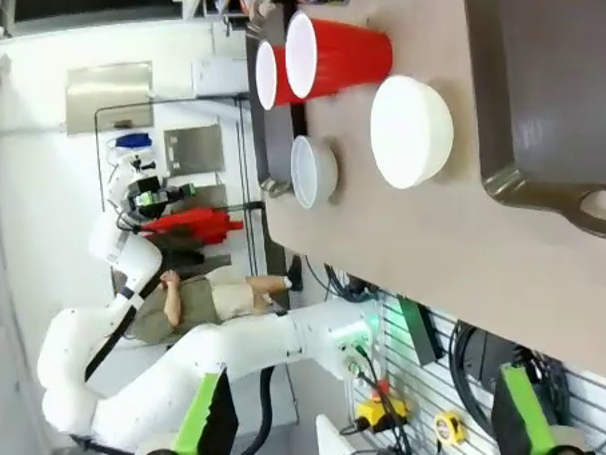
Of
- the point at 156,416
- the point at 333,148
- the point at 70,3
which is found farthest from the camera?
the point at 70,3

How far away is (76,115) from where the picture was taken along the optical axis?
12.287ft

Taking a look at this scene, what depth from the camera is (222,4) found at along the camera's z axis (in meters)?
3.312

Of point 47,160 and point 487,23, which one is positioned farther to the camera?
point 47,160

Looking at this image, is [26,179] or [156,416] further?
[26,179]

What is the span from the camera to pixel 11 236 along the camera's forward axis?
147.55 inches

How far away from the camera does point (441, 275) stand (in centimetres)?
52.5

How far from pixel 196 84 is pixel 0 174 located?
74.63 inches

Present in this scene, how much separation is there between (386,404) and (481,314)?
1.748 feet

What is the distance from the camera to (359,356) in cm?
99.8

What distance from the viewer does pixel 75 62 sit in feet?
12.053

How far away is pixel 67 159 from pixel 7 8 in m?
1.495

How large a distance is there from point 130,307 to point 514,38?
1.091 m

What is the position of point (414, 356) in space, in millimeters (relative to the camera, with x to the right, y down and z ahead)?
(210, 248, 885)

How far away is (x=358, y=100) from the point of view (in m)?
0.651

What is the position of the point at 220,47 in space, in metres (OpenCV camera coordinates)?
(-0.744, -1.576, 4.033)

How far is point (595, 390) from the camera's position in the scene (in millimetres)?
479
